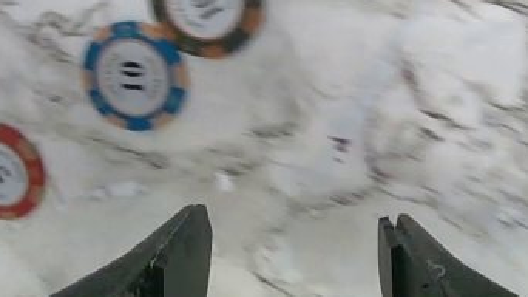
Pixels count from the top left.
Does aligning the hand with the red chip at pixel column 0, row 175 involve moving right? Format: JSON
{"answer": false}
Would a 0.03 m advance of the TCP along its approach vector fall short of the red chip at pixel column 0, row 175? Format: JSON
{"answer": true}
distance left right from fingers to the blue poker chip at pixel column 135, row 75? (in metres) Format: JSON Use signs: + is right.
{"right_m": -0.061}
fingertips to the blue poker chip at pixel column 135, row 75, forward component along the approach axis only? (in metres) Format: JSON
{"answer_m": 0.081}
